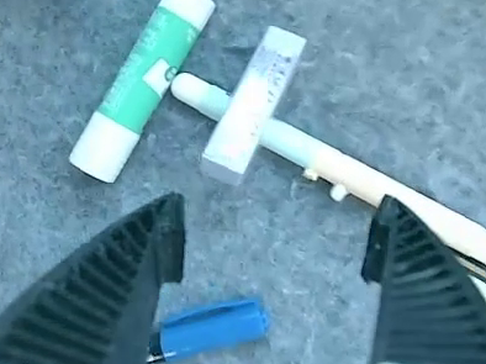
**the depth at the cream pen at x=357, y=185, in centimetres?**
20.3 centimetres

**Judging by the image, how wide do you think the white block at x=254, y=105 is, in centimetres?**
1.5 centimetres

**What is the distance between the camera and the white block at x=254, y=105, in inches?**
7.5 inches

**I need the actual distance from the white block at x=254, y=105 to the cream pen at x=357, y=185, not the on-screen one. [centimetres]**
4.9 centimetres

